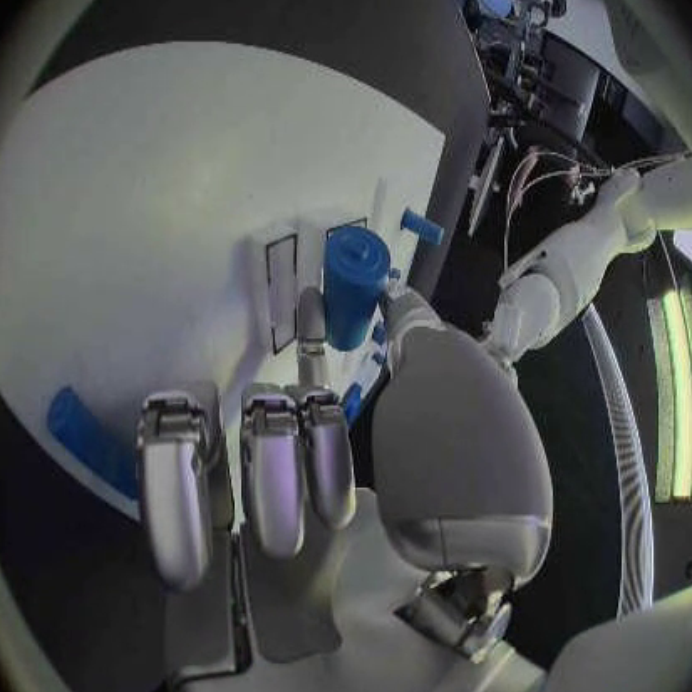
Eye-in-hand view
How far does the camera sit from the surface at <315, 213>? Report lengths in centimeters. 12.2
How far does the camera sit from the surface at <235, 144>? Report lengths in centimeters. 6.9
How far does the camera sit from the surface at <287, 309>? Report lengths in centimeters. 12.1
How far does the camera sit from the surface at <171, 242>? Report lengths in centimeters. 6.6
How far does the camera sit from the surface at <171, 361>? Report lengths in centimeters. 8.4
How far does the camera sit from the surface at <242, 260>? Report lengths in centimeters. 9.7
